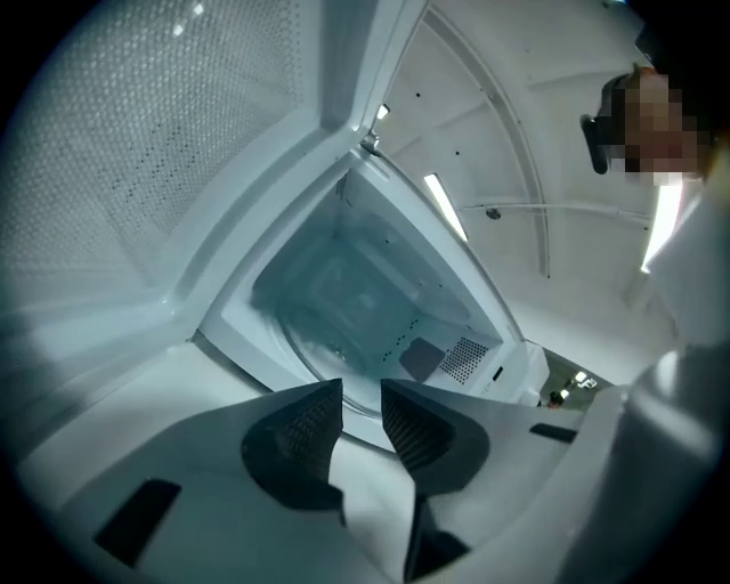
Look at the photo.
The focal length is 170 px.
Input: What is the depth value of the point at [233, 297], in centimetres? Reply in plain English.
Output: That's 12.8 cm.
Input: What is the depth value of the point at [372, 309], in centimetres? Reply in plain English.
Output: That's 42.8 cm.
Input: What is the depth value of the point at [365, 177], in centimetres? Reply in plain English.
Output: That's 13.5 cm.
